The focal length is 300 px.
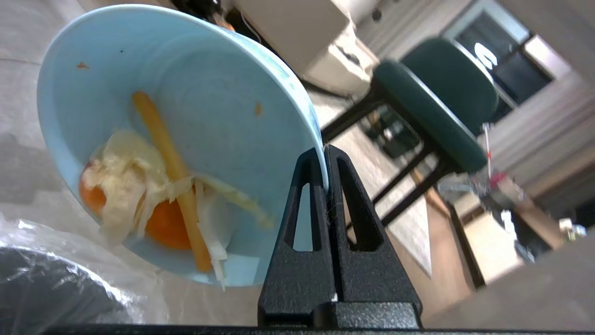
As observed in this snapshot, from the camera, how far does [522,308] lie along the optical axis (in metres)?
0.541

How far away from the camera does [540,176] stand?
12.905 feet

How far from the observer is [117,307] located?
0.225 m

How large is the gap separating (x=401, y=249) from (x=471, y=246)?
5.123 ft

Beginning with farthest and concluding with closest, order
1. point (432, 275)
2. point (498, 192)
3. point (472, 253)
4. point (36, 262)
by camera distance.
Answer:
point (498, 192) → point (472, 253) → point (432, 275) → point (36, 262)

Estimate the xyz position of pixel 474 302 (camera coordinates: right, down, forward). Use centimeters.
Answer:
(38.9, 28.9, 64.9)

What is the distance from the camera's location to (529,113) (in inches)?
155.49

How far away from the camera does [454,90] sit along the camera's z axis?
1.145m

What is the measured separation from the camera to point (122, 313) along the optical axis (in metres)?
0.226

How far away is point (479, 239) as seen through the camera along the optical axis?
2.932 metres

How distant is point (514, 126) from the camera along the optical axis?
13.040ft

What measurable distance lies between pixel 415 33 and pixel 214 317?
450.6 cm

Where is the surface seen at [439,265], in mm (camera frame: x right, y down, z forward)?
(1044, 703, 2197)

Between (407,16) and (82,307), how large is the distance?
4.797 m

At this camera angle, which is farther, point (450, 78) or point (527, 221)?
point (527, 221)

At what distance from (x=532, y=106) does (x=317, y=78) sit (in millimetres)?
3234

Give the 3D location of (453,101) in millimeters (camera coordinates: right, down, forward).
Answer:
(604, -268, 1146)

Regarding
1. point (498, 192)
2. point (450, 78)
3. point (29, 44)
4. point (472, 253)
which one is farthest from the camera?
point (498, 192)

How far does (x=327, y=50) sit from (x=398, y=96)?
5.185 feet

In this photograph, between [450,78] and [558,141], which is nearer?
[450,78]

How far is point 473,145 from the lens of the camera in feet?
2.664

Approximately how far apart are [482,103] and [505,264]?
1805mm
